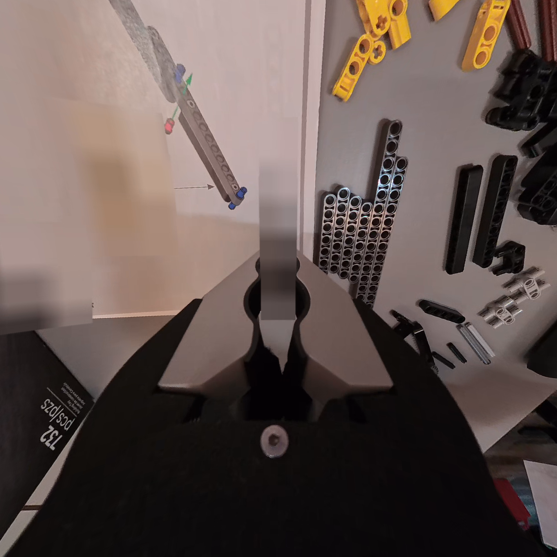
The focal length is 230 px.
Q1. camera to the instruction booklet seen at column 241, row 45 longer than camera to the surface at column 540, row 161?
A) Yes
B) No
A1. B

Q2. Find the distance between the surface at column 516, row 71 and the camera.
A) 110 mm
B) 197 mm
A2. A

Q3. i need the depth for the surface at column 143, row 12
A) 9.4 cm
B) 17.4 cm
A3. A

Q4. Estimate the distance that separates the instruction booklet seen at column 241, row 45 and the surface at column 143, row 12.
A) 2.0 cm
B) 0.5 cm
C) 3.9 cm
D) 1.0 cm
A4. C

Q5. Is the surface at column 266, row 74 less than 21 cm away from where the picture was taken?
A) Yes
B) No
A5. A

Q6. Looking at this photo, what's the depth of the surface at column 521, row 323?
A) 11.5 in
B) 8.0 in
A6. B

